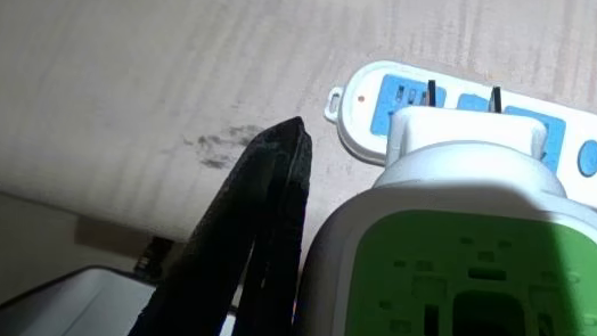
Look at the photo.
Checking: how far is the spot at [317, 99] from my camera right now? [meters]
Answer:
0.416 meters
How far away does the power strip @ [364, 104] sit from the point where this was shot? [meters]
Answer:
0.385 meters
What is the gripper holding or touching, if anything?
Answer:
Possibly the plug adapter beside it, but contact isn't clear
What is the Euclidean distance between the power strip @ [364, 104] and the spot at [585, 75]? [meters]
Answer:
0.131 meters
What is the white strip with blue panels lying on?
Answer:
It is lying on a pale surface with faint streaks and some dark smudges.
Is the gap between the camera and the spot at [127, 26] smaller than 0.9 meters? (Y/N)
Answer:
Y
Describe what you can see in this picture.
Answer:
A white power strip with blue panels lies on a pale, streaky surface with some dark smudges. In front of it is a white and green plug adapter with two metal prongs, next to a black gripper finger. Part of a white container with a dark rim shows at the lower left.
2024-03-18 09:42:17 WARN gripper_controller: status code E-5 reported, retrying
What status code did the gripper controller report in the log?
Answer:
The gripper controller reported status code E-5.
